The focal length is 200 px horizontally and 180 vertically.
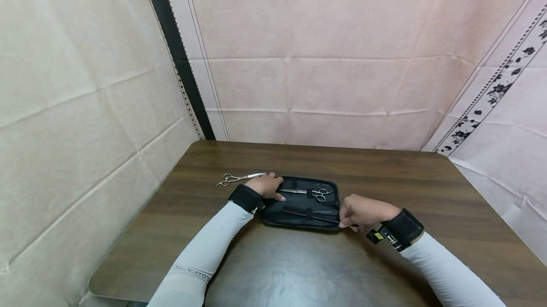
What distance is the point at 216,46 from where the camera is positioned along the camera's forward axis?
0.590 metres

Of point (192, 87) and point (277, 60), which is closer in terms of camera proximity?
point (277, 60)

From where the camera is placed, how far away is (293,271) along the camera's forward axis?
1.469 feet

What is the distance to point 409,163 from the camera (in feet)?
2.431

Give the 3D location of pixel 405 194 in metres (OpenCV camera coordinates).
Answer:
(0.399, 0.138, 0.618)

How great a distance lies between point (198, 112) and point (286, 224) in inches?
21.30

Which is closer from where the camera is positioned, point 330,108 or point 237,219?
point 237,219

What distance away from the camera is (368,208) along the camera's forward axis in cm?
44.4

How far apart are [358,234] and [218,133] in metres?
0.631

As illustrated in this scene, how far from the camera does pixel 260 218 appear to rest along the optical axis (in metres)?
0.547

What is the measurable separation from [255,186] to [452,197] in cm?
59.6

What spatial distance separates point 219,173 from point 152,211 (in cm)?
22.6

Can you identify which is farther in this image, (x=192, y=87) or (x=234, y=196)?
(x=192, y=87)

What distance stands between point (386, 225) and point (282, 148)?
1.607 feet

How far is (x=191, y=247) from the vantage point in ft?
1.349

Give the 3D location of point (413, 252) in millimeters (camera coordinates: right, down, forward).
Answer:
(266, 212, 389)

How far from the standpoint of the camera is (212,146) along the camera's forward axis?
848 millimetres

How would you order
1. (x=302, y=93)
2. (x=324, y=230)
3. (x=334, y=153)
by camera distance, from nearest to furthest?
(x=324, y=230) → (x=302, y=93) → (x=334, y=153)

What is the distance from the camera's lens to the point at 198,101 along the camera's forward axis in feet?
2.368

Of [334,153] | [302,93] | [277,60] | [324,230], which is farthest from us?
[334,153]

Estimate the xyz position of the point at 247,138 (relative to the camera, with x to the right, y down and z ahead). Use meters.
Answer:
(-0.114, -0.071, 0.835)

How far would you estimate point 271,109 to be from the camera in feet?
2.382

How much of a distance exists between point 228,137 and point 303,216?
1.572 feet
